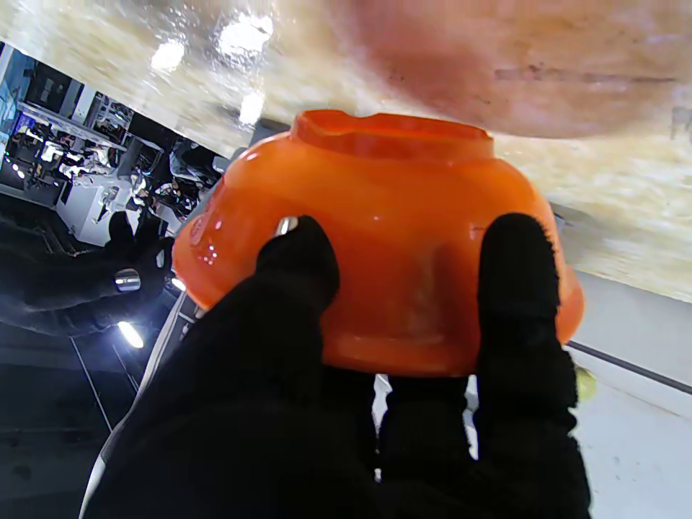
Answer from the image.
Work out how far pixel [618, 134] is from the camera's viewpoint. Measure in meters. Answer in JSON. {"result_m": 0.190}
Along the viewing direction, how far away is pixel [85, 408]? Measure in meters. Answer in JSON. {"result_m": 3.482}
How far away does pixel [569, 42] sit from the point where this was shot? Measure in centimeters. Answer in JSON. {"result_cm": 14.7}
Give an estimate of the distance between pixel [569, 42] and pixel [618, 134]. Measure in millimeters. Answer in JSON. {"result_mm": 68}
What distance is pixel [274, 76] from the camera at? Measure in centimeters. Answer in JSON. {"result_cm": 31.0}
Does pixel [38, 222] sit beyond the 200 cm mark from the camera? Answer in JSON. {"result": true}
